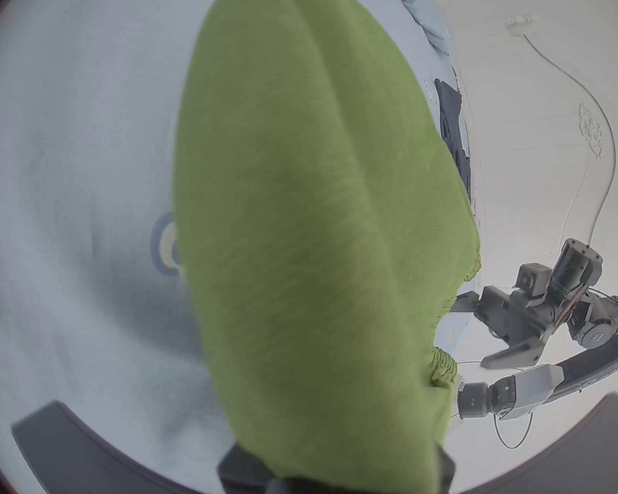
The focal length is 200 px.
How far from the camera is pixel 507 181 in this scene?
1.697ft

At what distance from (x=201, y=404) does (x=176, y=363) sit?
0.021 meters

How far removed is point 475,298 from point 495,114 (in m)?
0.873

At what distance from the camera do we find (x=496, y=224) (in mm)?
562

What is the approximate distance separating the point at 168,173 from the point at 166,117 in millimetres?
20

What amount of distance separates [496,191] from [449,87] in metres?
0.465

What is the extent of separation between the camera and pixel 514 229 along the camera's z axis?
51.0 cm

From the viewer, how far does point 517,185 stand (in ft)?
1.610

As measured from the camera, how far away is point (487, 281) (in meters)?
0.590

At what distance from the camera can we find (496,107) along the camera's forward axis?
19.81 inches

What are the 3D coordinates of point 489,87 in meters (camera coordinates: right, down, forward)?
(0.756, -0.697, 0.505)

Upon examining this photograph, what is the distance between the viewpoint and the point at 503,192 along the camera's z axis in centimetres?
53.6

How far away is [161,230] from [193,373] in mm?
51

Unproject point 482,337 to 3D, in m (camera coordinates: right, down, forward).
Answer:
(0.646, 0.355, 0.560)

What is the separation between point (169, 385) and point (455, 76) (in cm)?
121.5

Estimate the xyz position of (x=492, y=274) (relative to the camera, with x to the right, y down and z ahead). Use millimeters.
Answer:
(688, 112, 576)

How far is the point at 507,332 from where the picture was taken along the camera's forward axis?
0.487 ft

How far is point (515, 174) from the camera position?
0.491 meters
